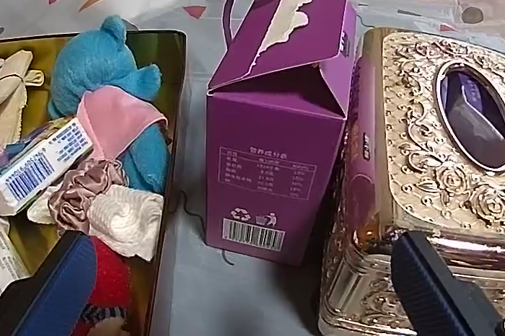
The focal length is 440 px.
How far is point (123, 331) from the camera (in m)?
0.18
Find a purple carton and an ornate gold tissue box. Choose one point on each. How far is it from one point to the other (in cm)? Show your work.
Purple carton: at (278, 104), depth ≈ 18.2 cm
Ornate gold tissue box: at (451, 146), depth ≈ 18.5 cm
Offset in the image plane ≈ 8.2 cm
Depth offset = 18.5 - 18.2 = 0.3 cm
Total distance = √(offset in the image plane² + depth offset²) = √(8.2² + 0.3²) = 8.2 cm
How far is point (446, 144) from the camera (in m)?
0.19
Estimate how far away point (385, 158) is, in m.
0.18
